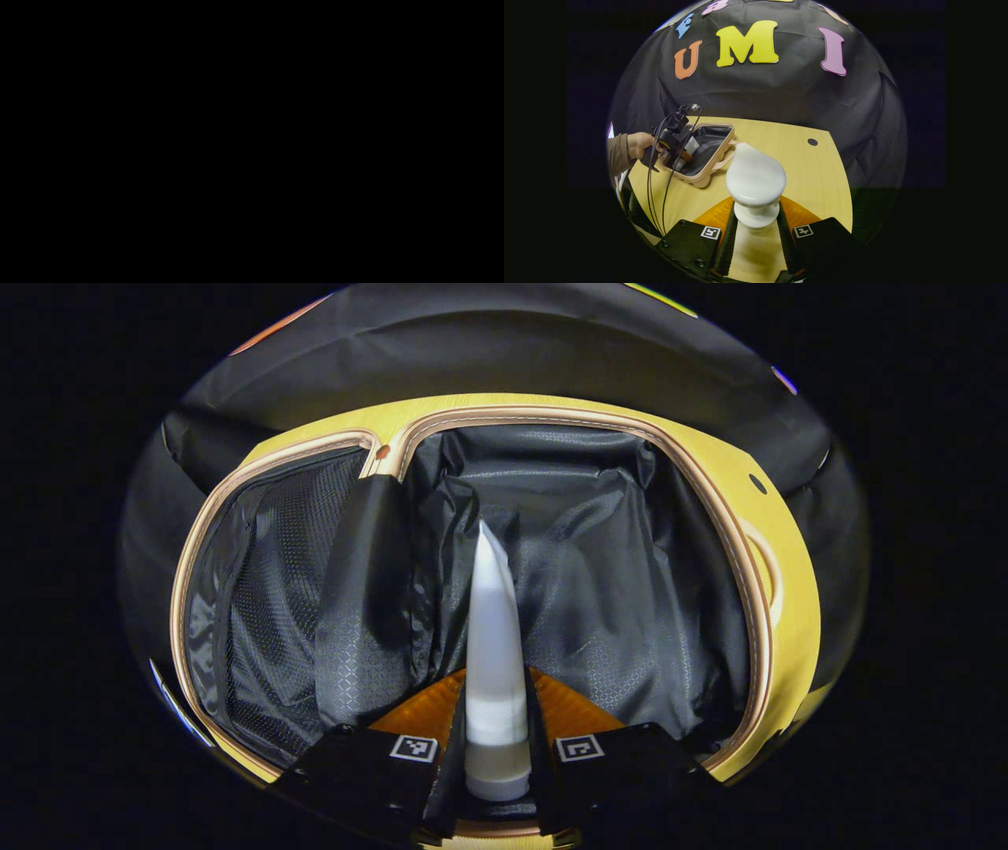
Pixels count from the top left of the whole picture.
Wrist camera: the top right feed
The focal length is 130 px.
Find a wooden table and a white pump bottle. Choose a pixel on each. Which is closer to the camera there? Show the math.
Wooden table: pixel (803, 173), depth ~ 45.1 cm
White pump bottle: pixel (756, 184), depth ~ 7.9 cm
Depths: 7.9 < 45.1
Answer: white pump bottle
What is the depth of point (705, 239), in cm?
6.2
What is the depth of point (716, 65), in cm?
54.4
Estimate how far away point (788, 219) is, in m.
0.10
